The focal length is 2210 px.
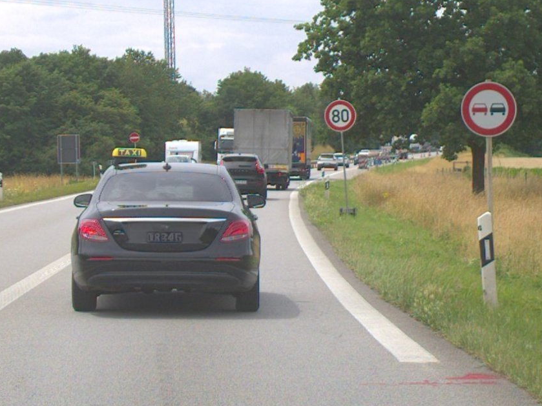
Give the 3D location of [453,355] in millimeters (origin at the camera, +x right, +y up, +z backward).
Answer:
(1371, -1142, -16735)

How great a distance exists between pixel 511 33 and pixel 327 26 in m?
6.70

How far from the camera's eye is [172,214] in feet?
65.5

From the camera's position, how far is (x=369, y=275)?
28230mm

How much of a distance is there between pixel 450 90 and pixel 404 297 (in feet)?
164

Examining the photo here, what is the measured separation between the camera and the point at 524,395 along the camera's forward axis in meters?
13.9

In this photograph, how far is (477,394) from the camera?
13.9 metres

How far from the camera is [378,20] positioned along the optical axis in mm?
76021

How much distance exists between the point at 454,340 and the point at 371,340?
69 centimetres

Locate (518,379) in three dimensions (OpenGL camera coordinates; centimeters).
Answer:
(166, -118, -1492)

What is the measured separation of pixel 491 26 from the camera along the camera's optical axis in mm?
73299

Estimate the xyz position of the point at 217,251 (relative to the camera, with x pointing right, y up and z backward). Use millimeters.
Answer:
(-478, -431, -19838)

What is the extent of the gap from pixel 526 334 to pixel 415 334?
5.89 feet

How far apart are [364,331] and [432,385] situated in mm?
4719

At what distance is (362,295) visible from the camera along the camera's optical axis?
24.5 m

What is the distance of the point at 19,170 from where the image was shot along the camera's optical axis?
6963 cm

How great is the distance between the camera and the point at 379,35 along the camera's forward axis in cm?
7543

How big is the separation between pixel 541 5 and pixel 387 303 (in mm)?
50540
